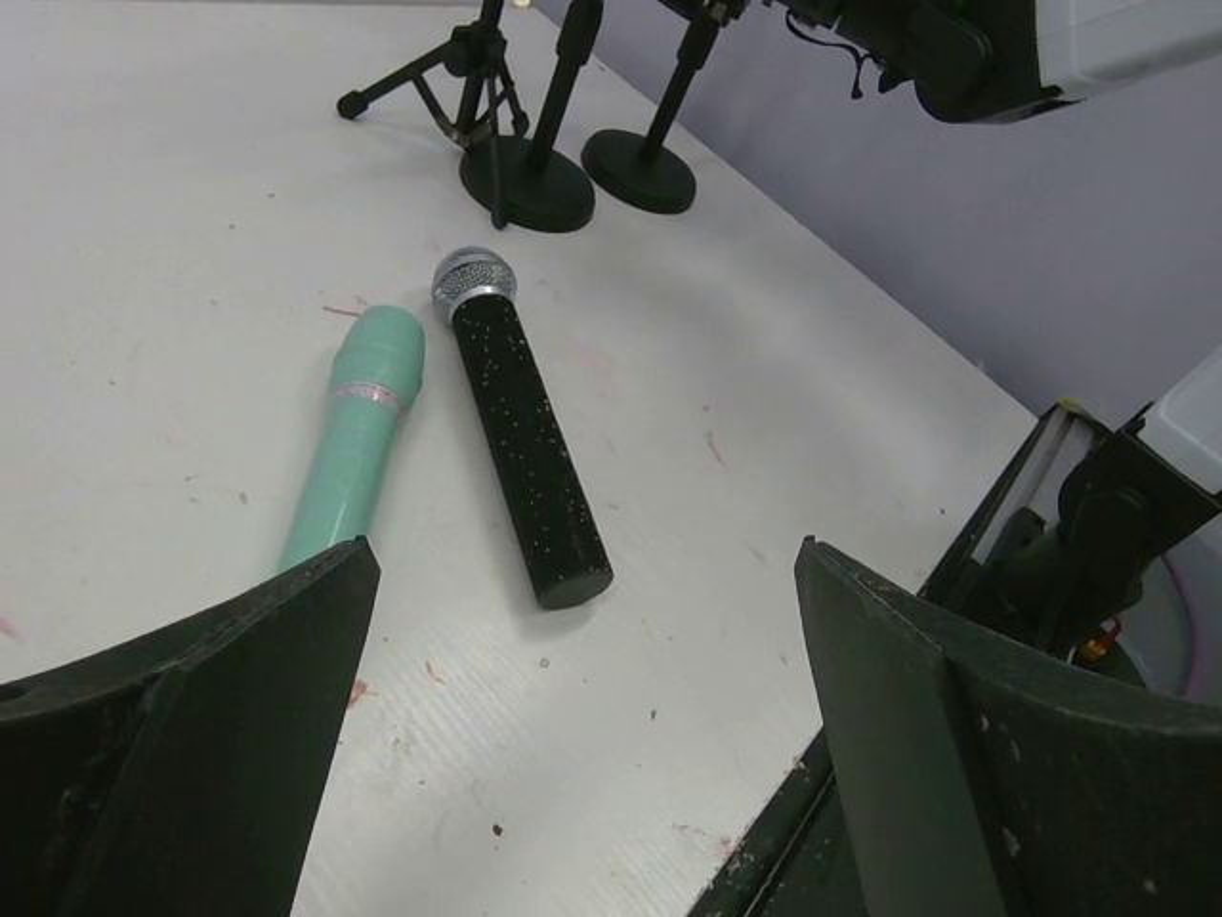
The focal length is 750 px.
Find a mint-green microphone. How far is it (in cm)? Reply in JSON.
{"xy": [358, 449], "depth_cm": 34.3}
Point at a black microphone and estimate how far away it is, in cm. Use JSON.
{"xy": [520, 449], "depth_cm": 38.3}
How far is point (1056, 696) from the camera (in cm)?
7.3
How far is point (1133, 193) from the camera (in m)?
0.615
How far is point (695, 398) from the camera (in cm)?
51.5
